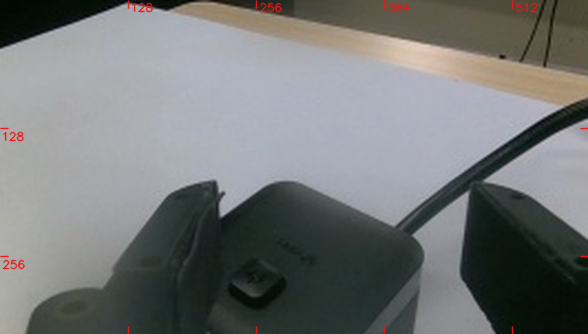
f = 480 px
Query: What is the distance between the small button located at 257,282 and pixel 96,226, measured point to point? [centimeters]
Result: 14.7 cm.
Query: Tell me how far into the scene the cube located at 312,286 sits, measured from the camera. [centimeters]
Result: 12.5 cm.
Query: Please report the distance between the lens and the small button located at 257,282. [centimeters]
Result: 12.5 cm.
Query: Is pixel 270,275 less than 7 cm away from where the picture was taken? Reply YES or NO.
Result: NO.
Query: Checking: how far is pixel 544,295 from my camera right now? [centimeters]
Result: 7.0 cm.
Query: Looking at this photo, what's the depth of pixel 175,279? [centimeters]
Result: 7.3 cm.
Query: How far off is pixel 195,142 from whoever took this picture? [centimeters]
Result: 29.9 cm.
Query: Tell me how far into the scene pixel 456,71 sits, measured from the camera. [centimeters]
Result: 39.9 cm.
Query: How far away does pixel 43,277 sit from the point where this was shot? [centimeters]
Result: 21.5 cm.
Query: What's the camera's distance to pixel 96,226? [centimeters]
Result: 24.1 cm.
